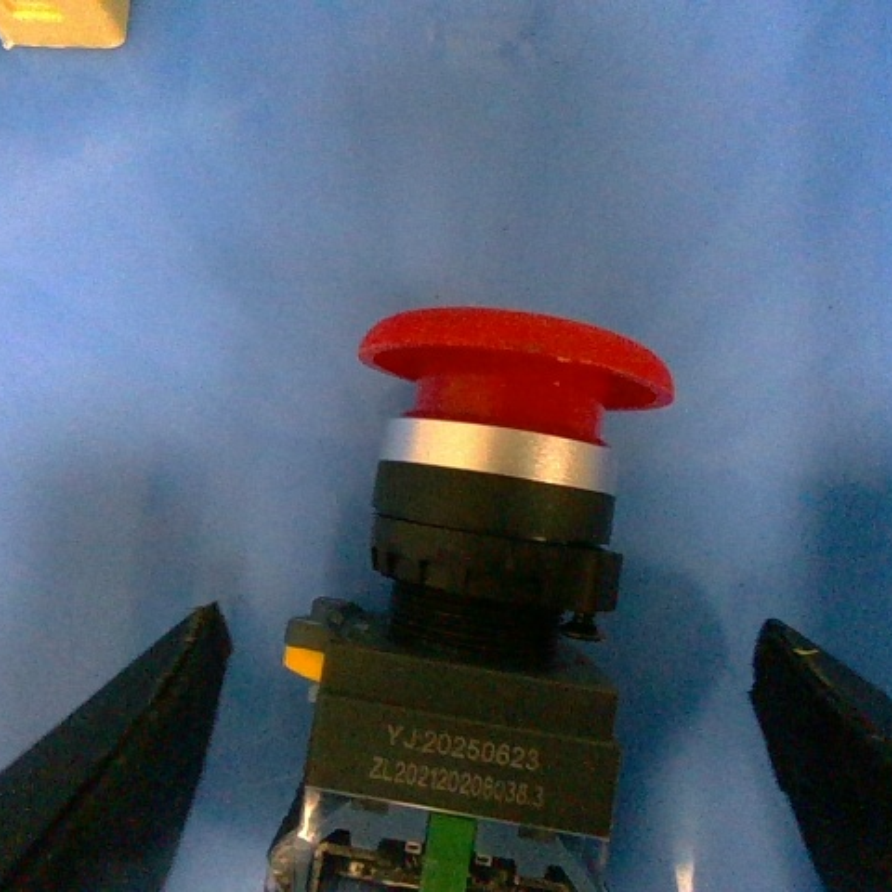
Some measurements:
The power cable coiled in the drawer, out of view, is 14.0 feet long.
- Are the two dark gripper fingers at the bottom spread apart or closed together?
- Spread apart
- Is the button located at (476, 560) less than 1.1 centimeters away from the gripper tips or not? Yes or no?
- No.
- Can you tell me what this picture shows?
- A red mushroom-head push button with a black body lies on a blue surface between two dark gripper fingers, with part of a yellow object in the top left corner.
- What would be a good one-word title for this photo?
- Button
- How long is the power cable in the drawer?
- 14.0 feet
